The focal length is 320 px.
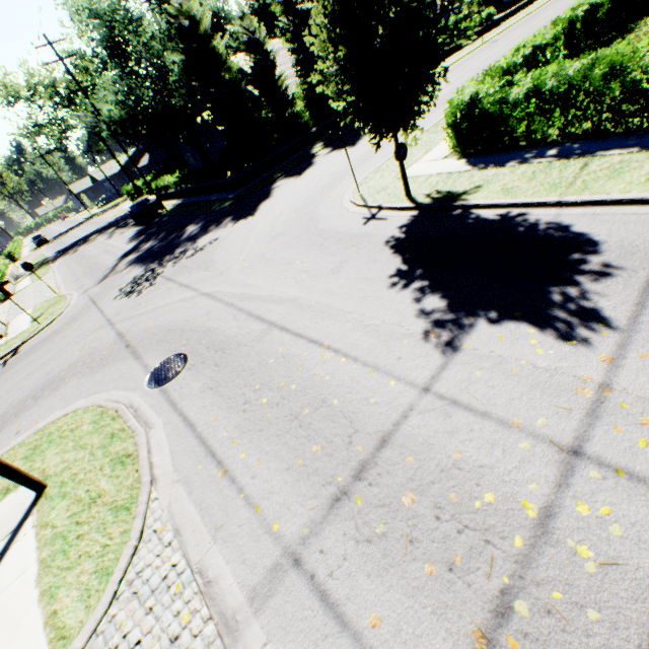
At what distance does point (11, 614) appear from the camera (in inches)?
175

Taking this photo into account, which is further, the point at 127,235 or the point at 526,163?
the point at 127,235

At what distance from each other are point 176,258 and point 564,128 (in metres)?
15.2

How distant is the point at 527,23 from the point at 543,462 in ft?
142

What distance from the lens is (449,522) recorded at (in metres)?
3.38

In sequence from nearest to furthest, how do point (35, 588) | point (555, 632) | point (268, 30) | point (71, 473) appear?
point (555, 632) → point (35, 588) → point (71, 473) → point (268, 30)

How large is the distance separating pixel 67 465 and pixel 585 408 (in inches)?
345

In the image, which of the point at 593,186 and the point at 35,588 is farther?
the point at 593,186

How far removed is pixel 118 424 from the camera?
22.5 ft

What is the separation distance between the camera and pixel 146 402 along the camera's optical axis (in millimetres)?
7262

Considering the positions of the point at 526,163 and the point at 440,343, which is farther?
the point at 526,163

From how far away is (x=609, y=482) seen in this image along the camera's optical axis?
10.3 ft

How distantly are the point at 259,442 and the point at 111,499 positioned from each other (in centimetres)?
267

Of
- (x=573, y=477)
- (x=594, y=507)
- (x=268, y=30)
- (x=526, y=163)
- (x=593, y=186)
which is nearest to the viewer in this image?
(x=594, y=507)

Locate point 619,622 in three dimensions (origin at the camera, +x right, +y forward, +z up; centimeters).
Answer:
(226, 249, -228)

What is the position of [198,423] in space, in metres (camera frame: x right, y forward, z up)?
(-2.35, 6.04, -1.84)

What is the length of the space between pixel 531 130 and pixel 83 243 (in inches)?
1576

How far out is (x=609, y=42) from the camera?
1451 centimetres

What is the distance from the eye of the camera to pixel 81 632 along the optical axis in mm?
3900

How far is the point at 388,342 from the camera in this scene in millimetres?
5734

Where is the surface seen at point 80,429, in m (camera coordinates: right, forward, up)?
(-5.46, 7.27, -2.35)

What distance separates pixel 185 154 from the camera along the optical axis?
44.8 m

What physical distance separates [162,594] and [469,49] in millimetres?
44712
